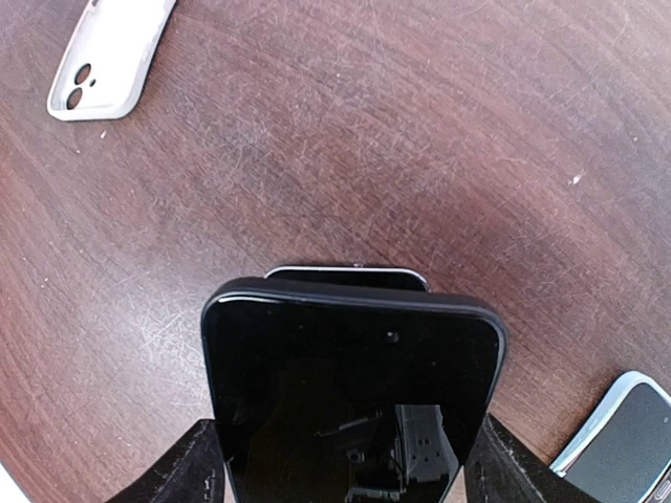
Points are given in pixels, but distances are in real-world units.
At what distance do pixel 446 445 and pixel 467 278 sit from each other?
3.05 inches

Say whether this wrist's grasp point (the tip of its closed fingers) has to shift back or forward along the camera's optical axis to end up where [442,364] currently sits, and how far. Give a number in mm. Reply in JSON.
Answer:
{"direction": "back", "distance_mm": 17}

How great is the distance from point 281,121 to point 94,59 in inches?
5.67

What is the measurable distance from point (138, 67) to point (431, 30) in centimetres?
16.0

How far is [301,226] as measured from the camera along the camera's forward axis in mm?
152

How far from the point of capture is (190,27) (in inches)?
6.48

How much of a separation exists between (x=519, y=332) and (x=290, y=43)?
6.93 inches

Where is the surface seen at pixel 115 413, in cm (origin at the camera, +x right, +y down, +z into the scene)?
(-12.3, 9.0, 15.4)

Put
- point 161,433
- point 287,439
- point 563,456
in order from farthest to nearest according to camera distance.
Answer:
1. point 161,433
2. point 563,456
3. point 287,439

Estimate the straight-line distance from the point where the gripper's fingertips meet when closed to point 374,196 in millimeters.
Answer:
97

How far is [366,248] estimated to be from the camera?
149 millimetres

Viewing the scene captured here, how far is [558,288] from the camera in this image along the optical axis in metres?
0.14

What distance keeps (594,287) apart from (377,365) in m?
0.13

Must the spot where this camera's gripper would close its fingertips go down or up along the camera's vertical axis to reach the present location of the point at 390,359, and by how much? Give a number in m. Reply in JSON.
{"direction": "up", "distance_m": 0.030}

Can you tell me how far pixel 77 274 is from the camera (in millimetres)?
161

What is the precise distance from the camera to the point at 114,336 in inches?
6.16

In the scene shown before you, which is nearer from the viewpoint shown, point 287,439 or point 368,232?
point 287,439

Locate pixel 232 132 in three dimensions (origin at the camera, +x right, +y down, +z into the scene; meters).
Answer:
(-0.051, -0.055, 0.157)

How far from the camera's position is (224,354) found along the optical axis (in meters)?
0.08

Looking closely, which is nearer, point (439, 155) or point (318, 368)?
point (318, 368)

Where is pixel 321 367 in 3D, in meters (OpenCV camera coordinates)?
(-0.004, 0.027, 0.077)

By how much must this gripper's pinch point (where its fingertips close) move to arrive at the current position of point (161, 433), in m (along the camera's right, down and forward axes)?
(-0.094, 0.041, 0.059)

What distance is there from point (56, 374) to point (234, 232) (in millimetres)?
151

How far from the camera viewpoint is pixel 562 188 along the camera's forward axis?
0.14 m

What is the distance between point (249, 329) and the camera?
75 mm

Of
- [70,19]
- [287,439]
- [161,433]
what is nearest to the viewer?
[287,439]
